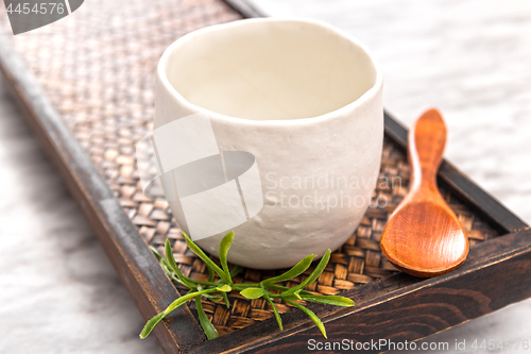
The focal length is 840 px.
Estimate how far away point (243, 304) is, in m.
0.303
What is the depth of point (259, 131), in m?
0.269
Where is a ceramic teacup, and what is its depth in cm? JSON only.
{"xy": [268, 136], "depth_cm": 27.0}
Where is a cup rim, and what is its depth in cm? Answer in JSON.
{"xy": [269, 121], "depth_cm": 27.0}
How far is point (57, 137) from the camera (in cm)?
37.5
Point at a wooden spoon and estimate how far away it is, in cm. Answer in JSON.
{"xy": [425, 209], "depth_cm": 32.9}
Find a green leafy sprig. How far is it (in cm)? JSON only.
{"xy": [244, 289], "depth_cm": 27.6}
